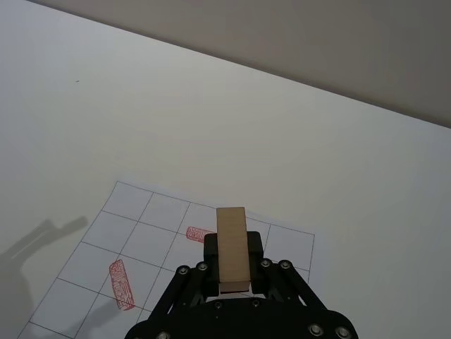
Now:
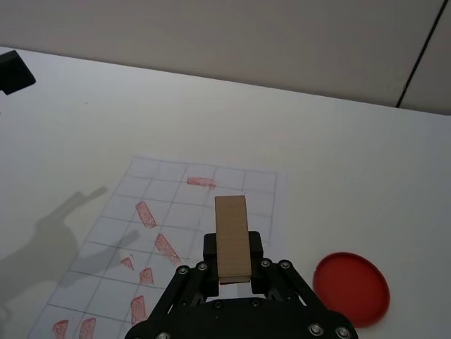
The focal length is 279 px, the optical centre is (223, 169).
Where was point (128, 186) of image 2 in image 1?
[104, 231]
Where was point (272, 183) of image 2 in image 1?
[305, 251]
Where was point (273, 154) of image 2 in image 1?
[309, 201]
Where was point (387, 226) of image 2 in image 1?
out of view
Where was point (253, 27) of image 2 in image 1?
[302, 7]
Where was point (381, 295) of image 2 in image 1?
out of view
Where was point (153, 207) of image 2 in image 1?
[133, 272]
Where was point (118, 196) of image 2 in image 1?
[87, 246]
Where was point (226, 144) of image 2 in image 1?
[246, 176]
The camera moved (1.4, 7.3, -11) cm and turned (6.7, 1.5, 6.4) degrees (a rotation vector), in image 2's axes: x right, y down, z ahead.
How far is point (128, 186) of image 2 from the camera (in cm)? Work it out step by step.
In image 1: (104, 231)
Lens distortion: small
Corrected for the turn = (104, 231) rotated by (-6.7, -1.5, -6.4) degrees = (101, 281)
Shift in y = 281 − 186 = 95 px
Pixels from centre = 281 − 169 = 112 px
Depth = (focal length × move down − pixels from centre × move ahead) / shift = (279 × 7.3 − 112 × (-11)) / 95 = (2036.7 − (-1232)) / 95 = 3268.7 / 95 = 34.4 cm
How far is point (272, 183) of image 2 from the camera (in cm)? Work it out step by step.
In image 1: (305, 251)
Lens distortion: small
Corrected for the turn = (305, 251) rotated by (-6.7, -1.5, -6.4) degrees = (311, 277)
Shift in y = 277 − 183 = 94 px
Pixels from centre = 277 − 169 = 108 px
Depth = (focal length × move down − pixels from centre × move ahead) / shift = (279 × 7.3 − 108 × (-11)) / 94 = (2036.7 − (-1188)) / 94 = 3224.7 / 94 = 34.3 cm
